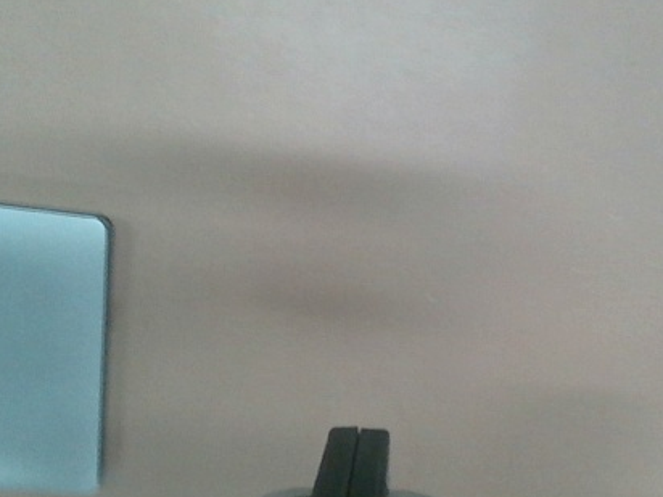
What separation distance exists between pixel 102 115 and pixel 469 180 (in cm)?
25.0

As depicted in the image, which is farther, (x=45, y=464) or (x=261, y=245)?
(x=45, y=464)

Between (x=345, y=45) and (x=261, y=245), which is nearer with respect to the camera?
(x=345, y=45)

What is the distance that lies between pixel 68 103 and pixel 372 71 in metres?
0.20

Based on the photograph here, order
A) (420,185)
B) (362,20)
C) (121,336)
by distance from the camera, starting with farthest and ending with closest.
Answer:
(121,336) > (420,185) > (362,20)

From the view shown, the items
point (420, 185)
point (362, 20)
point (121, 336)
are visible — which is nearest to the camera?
point (362, 20)

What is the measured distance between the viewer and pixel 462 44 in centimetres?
41.0

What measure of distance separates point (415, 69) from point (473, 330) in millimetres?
194

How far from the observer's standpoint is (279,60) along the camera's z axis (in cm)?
41.5

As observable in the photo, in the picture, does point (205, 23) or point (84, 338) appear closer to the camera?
point (205, 23)

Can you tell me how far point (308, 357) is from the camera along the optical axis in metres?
0.47

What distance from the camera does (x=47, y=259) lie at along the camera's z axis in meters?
0.44

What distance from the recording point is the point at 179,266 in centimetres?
45.0

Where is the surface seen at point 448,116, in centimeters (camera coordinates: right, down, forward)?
(8.1, -9.1, 42.2)

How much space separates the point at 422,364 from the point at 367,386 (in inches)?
1.76

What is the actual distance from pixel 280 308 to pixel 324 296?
0.03 metres

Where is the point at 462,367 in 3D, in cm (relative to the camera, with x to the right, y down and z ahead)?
(10.0, 9.1, 46.7)

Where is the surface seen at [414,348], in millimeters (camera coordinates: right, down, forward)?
(63, 75, 464)

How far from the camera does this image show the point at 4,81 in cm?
42.1

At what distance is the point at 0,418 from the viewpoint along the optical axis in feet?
1.53

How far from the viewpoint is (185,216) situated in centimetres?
44.1

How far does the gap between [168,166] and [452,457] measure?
0.31 metres

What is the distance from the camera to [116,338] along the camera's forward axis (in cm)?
46.3
